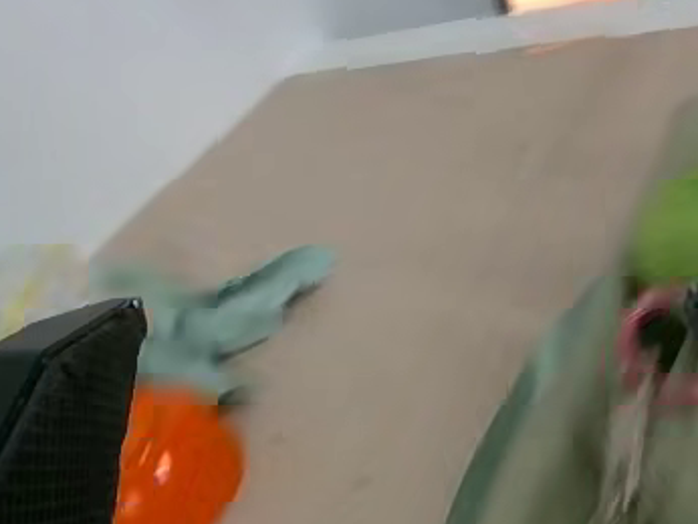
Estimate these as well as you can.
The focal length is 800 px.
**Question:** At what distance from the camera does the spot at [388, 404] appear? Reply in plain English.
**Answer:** Relative to the camera, the spot at [388, 404] sits at a depth of 41.1 cm.

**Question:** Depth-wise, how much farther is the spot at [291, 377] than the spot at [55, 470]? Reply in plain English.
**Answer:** The depth offset of the spot at [291, 377] relative to the spot at [55, 470] is 38.7 cm.

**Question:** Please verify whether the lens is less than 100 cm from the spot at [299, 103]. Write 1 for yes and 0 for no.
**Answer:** 1

